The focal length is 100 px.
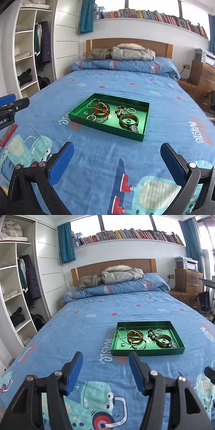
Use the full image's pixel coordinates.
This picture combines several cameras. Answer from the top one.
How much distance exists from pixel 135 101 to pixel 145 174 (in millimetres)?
340

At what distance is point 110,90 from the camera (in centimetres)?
67.5

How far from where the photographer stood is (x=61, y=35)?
1.226 metres

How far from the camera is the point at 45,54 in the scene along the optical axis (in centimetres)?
113.4

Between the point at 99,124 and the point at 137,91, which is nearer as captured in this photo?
the point at 99,124

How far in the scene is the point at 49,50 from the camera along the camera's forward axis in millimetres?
1160

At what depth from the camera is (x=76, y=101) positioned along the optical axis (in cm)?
54.9

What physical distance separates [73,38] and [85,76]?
46.83 inches

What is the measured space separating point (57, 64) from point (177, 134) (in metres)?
1.717

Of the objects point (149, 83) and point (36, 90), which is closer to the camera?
point (149, 83)

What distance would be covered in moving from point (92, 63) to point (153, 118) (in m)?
1.207

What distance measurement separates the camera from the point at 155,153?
10.02 inches

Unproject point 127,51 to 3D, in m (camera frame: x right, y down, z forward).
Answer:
(0.245, -0.753, 1.196)

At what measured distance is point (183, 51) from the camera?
1233mm

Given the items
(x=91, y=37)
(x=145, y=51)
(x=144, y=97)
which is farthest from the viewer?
(x=91, y=37)

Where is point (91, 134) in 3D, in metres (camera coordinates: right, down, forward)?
(-0.055, 0.091, 0.339)

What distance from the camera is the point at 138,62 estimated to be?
118.9 centimetres

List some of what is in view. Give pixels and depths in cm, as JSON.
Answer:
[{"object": "watch", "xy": [134, 128], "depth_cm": 33.0}]
